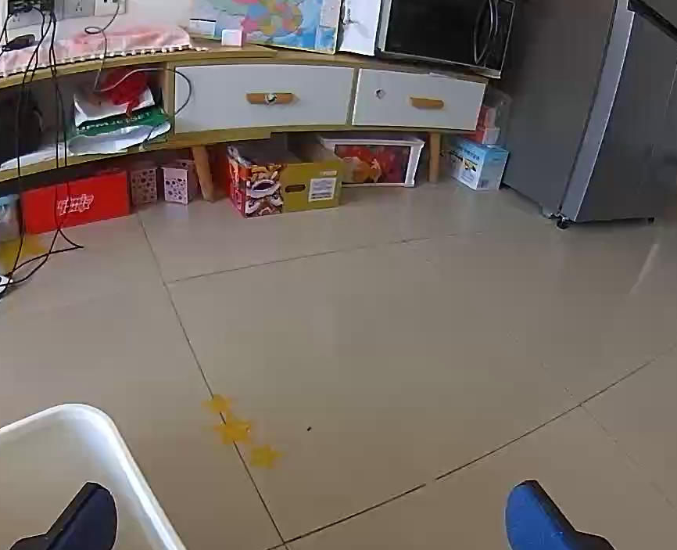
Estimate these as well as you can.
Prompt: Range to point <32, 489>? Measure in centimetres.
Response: roughly 30.7 cm

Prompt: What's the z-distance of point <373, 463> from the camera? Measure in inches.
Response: roughly 24.6 in

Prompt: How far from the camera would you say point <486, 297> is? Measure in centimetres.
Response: roughly 103.1 cm

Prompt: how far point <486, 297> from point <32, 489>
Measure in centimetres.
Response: roughly 93.4 cm

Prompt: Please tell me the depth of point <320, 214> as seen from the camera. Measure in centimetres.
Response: roughly 125.8 cm

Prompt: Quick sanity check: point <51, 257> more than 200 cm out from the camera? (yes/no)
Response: no

